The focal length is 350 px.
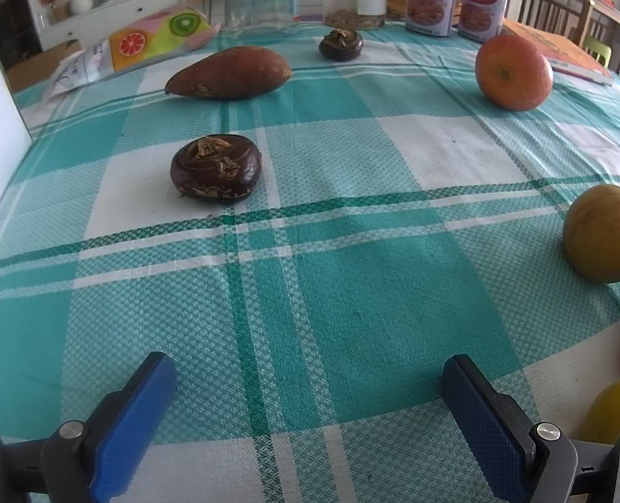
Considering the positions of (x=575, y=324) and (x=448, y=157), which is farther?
(x=448, y=157)

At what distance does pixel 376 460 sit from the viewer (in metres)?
0.09

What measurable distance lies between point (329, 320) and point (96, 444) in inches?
3.49

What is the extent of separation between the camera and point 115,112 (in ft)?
0.77

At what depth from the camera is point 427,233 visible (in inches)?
5.97

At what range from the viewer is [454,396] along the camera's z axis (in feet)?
0.32

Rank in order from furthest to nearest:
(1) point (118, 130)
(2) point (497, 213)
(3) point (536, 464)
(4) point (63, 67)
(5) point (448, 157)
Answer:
(4) point (63, 67) → (1) point (118, 130) → (5) point (448, 157) → (2) point (497, 213) → (3) point (536, 464)

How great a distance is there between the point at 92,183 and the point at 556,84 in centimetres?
47.1

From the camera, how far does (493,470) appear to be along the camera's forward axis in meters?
0.07

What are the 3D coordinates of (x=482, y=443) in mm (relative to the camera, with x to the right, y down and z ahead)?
(46, 51, 74)

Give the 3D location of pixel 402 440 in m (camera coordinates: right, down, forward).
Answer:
(0.030, 0.060, 0.097)

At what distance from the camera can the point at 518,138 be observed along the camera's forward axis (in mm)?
211

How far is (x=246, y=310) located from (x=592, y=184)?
0.24 meters

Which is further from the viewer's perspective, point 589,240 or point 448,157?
point 448,157

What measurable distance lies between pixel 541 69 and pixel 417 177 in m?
0.16

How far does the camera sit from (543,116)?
0.795 ft

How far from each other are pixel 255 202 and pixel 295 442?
10.9cm

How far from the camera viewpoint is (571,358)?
0.360ft

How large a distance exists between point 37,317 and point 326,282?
0.437 feet

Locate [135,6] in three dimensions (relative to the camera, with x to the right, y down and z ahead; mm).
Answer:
(-1250, -1796, 1812)

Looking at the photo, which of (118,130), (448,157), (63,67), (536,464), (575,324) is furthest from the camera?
(63,67)

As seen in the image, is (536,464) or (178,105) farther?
(178,105)

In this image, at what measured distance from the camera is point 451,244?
14.7 cm
